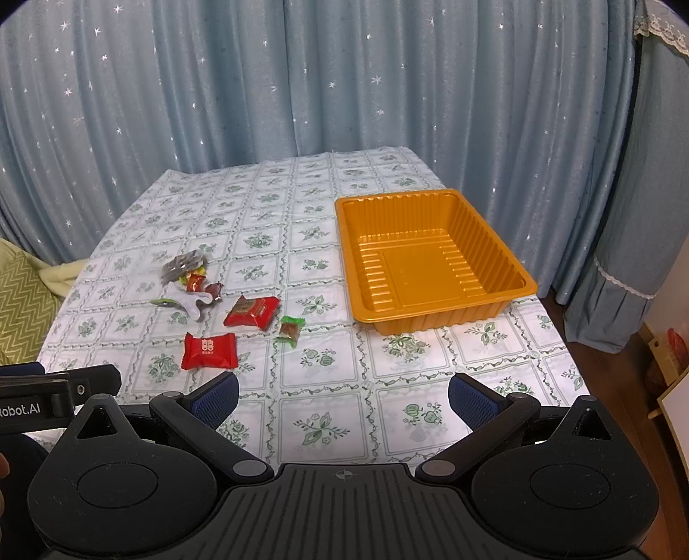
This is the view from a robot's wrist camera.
From where the picture was taken, the spot at (223, 349) is about 36 cm away.
Weighing the spot at (446, 201) against the spot at (203, 474) for camera distance, the nearer is the spot at (203, 474).
The segment joining the spot at (223, 349) and the spot at (411, 340) has a length of 22 cm.
Going straight from the spot at (331, 353) to the spot at (446, 201) covers 33 cm.
The spot at (331, 353) sits 37 cm from the camera.
The distance from the camera to the spot at (408, 449) is 28 cm.
